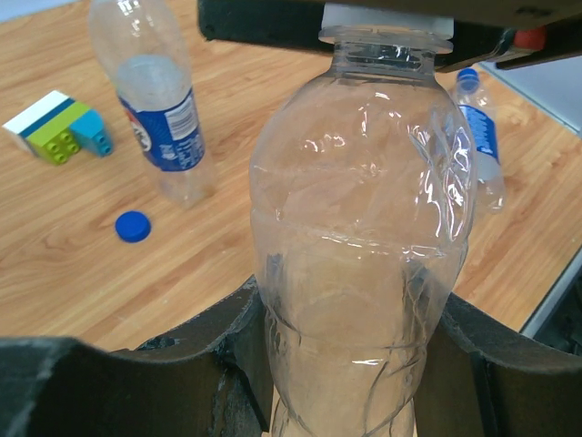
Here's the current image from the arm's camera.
In a camera frame with z pointing forward, is the z-offset from the dark blue cap at (133, 225) to the bottle at (138, 45) positive or negative? -> negative
Cropping away the half of the image without the dark blue cap at (133, 225), which half would be kept, left or right? -> left
If a loop walks image rows from top to bottom, which of the bottle at (138, 45) or the dark blue cap at (133, 225) does it hit last? -> the dark blue cap
